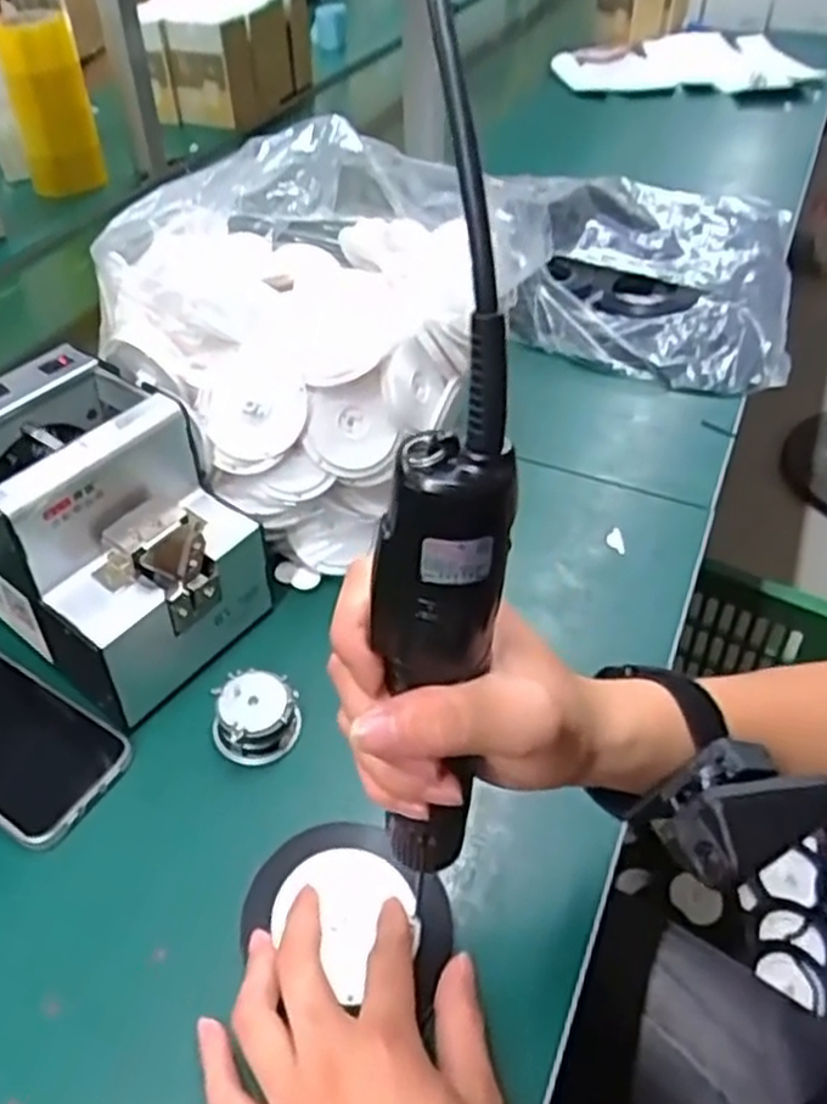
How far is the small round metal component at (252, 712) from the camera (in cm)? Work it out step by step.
Opposite edges: (257, 669), (257, 767)
Physical size ≈ 5.6 cm
Apparent size = 767 - 669 = 98 px
Focal length ≈ 840 px
Distance = focal length * physical size / apparent size = 840 * 5.6 / 98 = 48.0 cm
